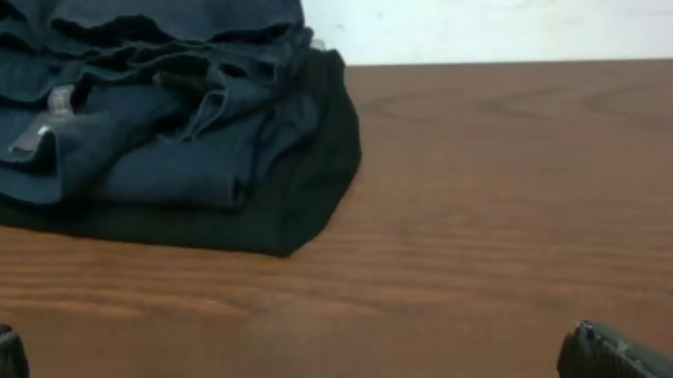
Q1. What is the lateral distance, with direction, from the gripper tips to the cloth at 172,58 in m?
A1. left by 0.08 metres

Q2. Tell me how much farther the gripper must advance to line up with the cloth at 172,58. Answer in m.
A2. approximately 0.30 metres

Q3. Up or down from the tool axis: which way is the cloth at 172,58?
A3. down

